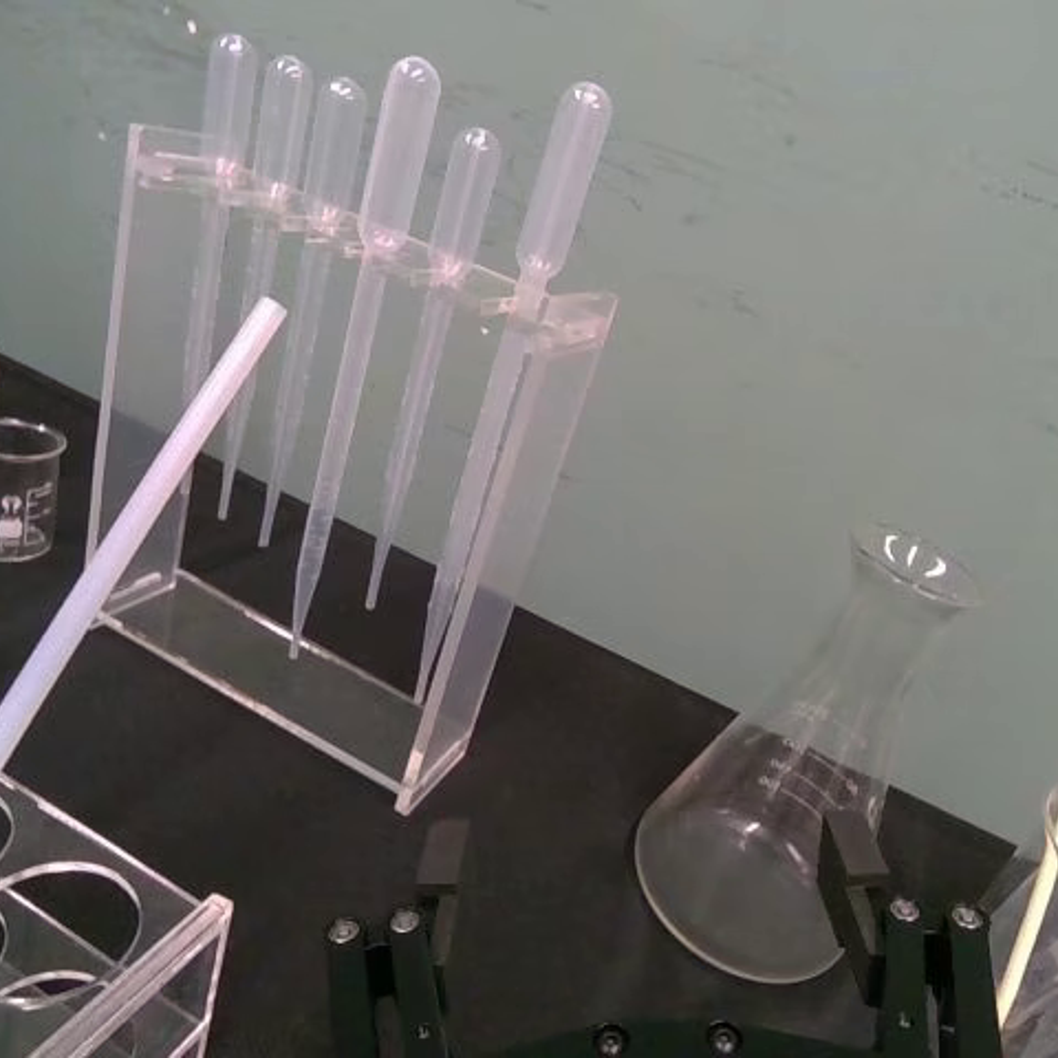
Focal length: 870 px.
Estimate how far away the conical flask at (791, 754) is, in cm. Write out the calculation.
Real size ≈ 15.5 cm
Edge pixels: (710, 962), (881, 525)
Size in the image = √((881 - 710)² + (962 - 525)²) = 469 px
Depth = focal length × real size / size in the image = 870 × 15.5 / 469 = 28.8 cm
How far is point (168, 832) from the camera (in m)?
0.270
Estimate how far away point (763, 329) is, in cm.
61.5
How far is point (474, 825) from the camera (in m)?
0.313
